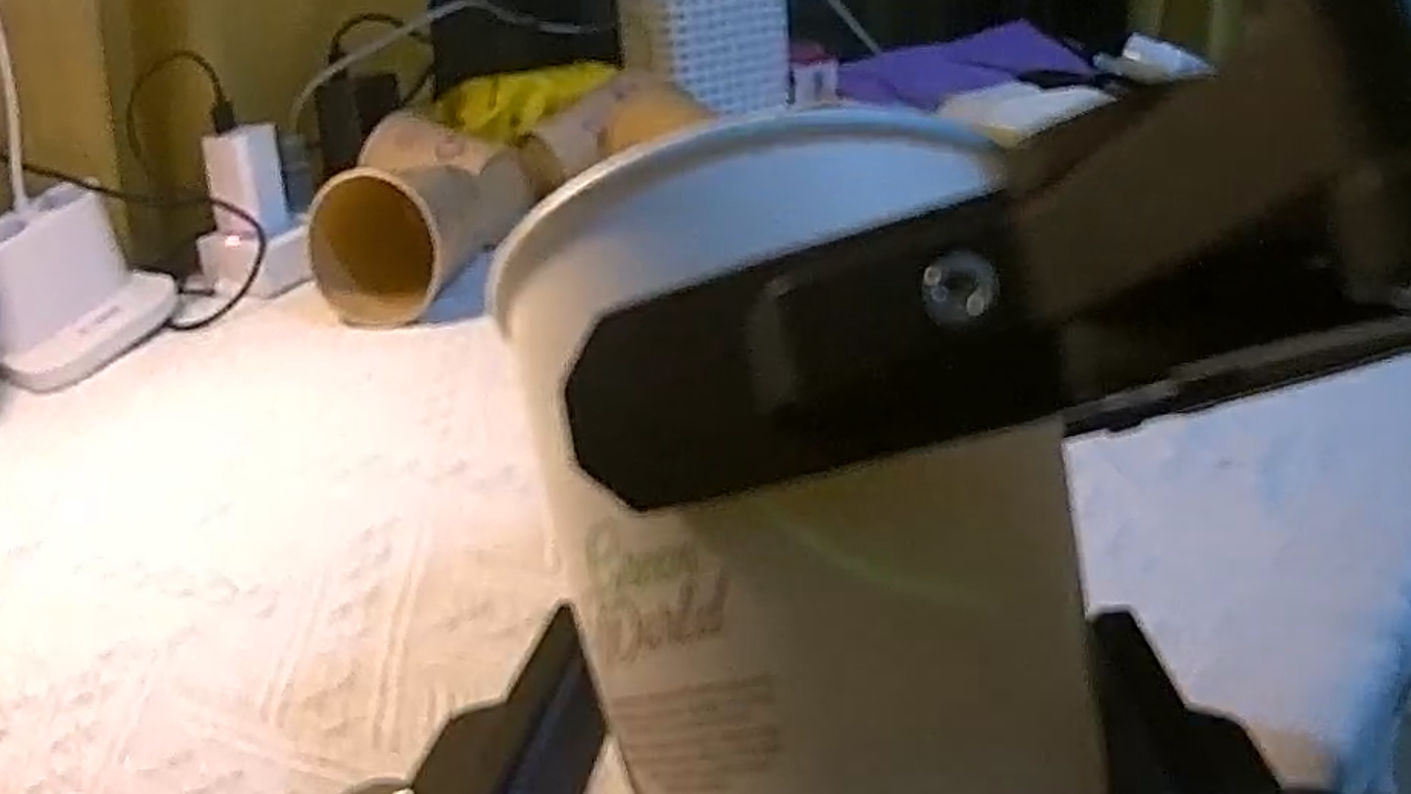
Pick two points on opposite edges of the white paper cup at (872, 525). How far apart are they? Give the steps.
True span ≈ 5.4 cm
Endpoints: (571, 593), (1065, 483)
Span in pixels = sqrt((1065 - 571)^2 + (593 - 483)^2) = 506 px
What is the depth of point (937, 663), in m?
0.084
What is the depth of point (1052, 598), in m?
0.092
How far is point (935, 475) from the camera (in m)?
0.086
